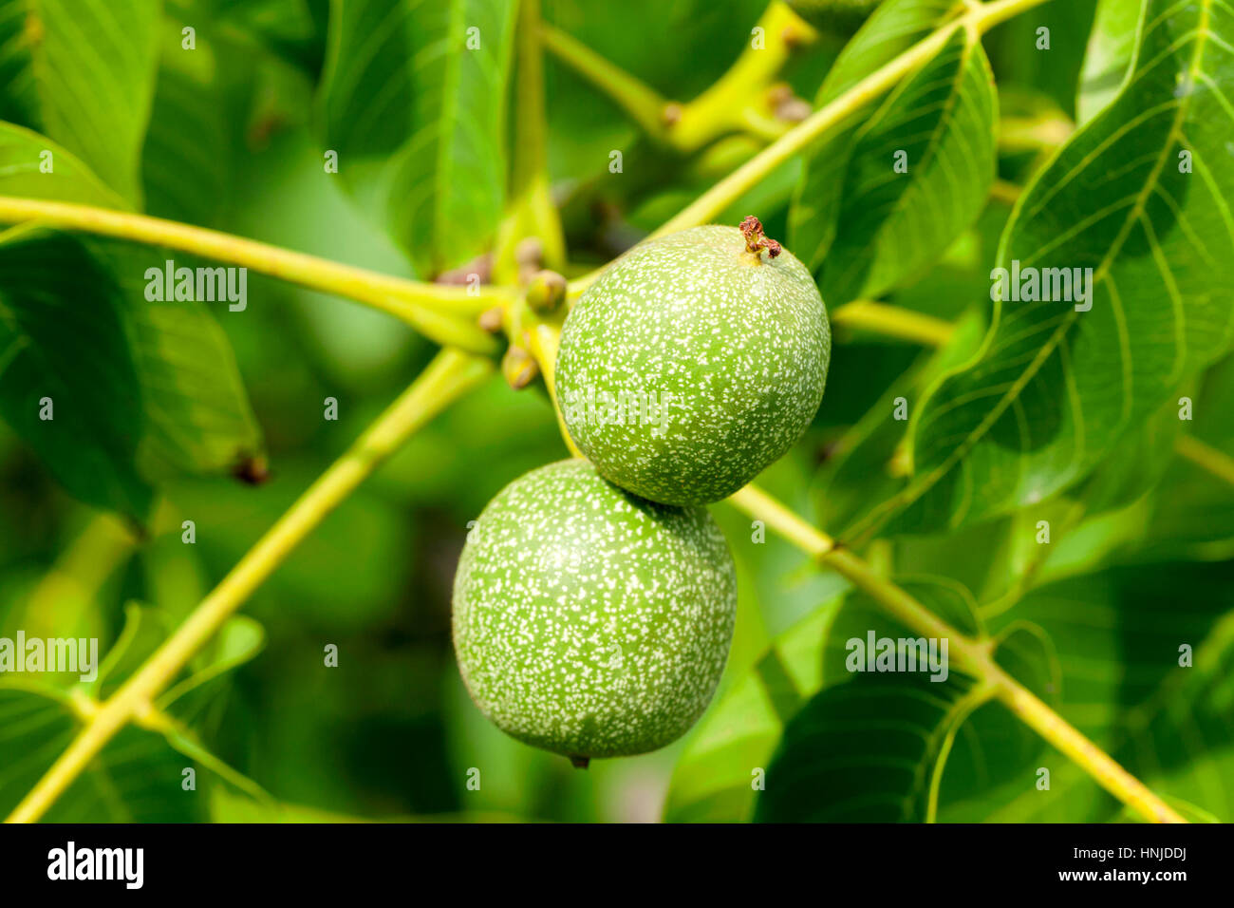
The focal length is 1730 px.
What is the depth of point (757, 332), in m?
0.23
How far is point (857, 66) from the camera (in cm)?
26.6
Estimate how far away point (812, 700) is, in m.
0.28
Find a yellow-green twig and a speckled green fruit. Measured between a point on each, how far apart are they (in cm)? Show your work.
Yellow-green twig: pixel (255, 568), depth ≈ 28.1 cm
Speckled green fruit: pixel (592, 613), depth ≈ 24.2 cm
Offset across the image ≈ 5.5 cm
Depth offset = 28.1 - 24.2 = 3.9 cm
Total distance = sqrt(offset across the image^2 + depth offset^2) = sqrt(5.5^2 + 3.9^2) = 6.7 cm
